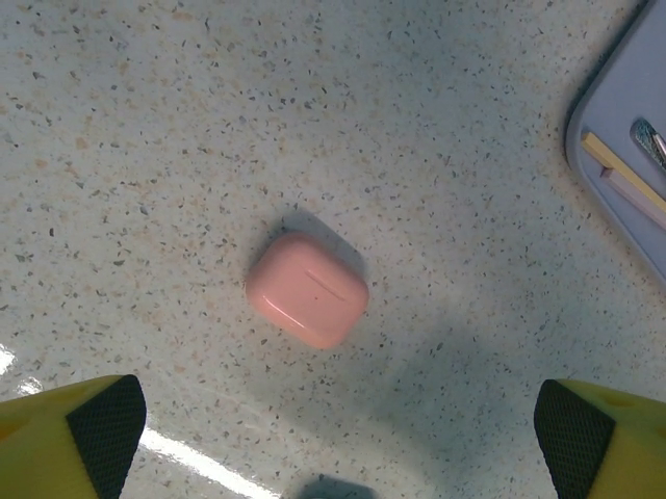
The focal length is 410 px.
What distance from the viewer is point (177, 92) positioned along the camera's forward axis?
0.581 ft

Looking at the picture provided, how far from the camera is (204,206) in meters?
0.189

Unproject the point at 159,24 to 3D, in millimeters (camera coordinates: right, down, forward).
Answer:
(-74, -95, 170)

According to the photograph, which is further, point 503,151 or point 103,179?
point 503,151

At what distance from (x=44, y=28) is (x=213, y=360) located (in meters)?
0.159

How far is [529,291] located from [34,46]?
0.294 metres

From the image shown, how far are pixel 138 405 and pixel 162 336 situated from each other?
104 millimetres

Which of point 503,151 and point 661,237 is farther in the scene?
point 661,237

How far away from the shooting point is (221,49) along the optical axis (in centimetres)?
18.0

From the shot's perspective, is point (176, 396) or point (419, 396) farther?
point (419, 396)

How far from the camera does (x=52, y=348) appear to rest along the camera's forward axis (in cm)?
17.7

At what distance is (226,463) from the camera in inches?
8.46

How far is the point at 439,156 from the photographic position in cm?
22.9

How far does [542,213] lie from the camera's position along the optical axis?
263 millimetres

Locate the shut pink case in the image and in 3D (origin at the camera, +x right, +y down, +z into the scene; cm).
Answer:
(307, 289), at (-1.2, 1.9, 19.1)

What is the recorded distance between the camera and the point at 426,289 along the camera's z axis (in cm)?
24.1

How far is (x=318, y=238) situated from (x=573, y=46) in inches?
7.93

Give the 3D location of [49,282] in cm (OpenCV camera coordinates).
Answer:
(-12.2, 1.4, 17.2)
